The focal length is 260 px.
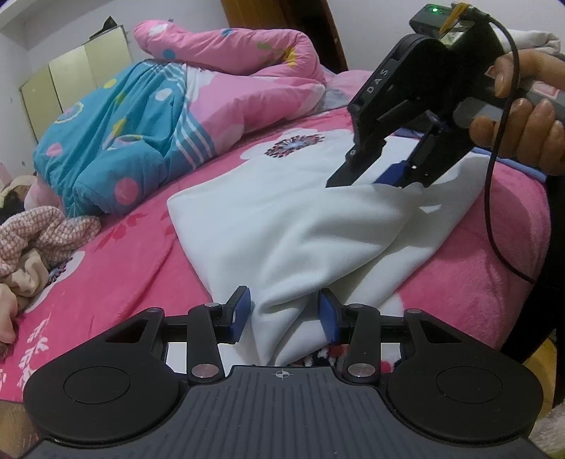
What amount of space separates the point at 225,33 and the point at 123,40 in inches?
64.17

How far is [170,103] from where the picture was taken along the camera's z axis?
2.097ft

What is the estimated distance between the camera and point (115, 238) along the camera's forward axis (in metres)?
0.430

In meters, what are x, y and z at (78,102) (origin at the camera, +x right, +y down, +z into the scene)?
(-0.727, -0.463, 0.638)

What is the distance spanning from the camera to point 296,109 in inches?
27.61

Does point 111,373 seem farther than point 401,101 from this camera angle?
No

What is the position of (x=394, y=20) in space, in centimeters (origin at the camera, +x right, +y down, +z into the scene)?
(75.5, -142.8, 122.5)

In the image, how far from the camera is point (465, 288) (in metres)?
0.143

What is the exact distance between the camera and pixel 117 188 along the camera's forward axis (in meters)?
0.487

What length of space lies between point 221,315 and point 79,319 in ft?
0.825

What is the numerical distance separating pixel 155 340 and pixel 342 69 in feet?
8.352

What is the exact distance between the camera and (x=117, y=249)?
0.376 meters

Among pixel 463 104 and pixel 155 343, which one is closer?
pixel 155 343

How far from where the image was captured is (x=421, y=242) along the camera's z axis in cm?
17.5

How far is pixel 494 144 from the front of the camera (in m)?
0.123

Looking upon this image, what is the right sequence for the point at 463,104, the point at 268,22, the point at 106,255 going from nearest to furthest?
the point at 463,104, the point at 106,255, the point at 268,22

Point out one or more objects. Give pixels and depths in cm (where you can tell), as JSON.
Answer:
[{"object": "black cable", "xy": [487, 212]}, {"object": "pink bed sheet", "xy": [116, 268], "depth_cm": 30.9}, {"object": "white garment", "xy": [282, 219], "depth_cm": 16.6}]

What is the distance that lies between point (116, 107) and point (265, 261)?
812 mm
